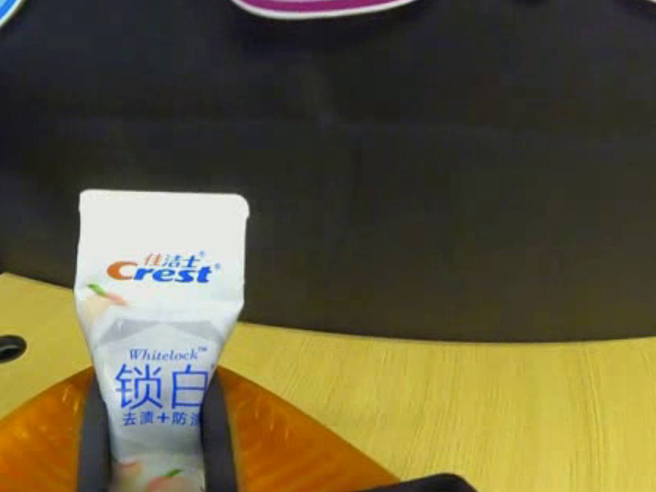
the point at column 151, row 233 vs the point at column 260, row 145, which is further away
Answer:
The point at column 260, row 145, it's more distant.
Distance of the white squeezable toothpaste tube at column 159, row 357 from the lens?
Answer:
About 12.2cm from the camera.
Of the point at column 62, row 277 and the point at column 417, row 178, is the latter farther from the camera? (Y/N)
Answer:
N
